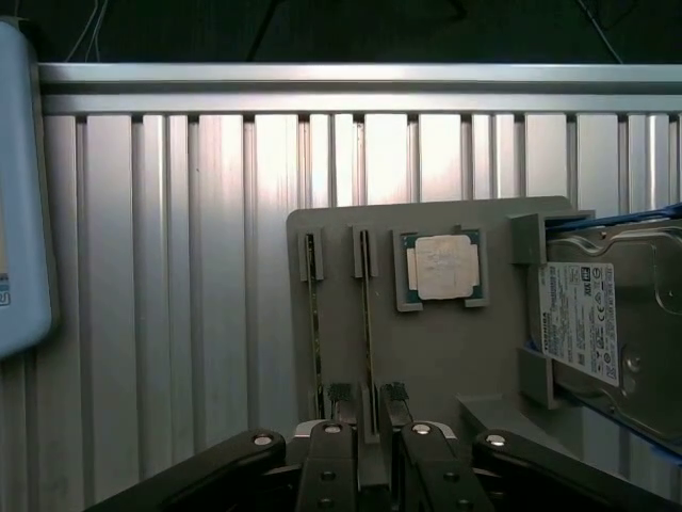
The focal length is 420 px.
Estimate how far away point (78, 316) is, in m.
0.297
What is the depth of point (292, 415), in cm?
30.1
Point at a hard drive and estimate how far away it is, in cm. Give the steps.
Location: (610, 282)
Edges: (607, 227), (607, 415)
Size in the image = 415 - 227 = 188 px
True size ≈ 9.8 cm
Depth = focal length · true size / size in the image = 420 · 9.8 / 188 = 21.9 cm
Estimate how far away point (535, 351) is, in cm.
28.5
